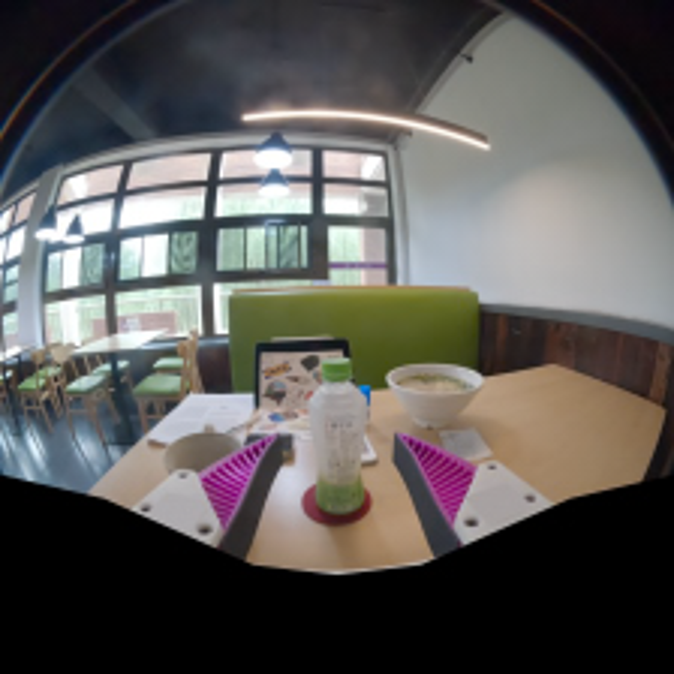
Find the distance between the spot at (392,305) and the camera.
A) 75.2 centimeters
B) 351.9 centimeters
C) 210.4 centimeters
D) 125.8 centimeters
D)
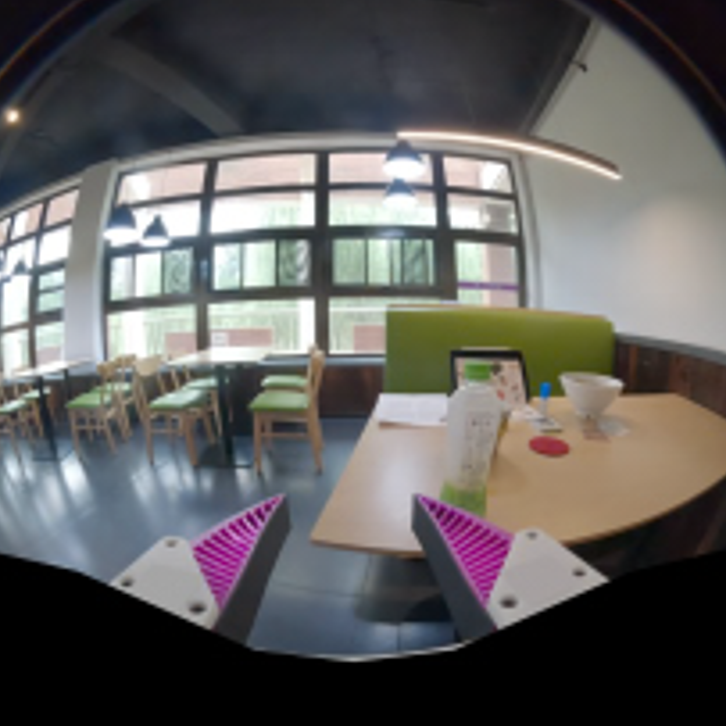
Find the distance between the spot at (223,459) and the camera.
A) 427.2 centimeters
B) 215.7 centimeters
B)
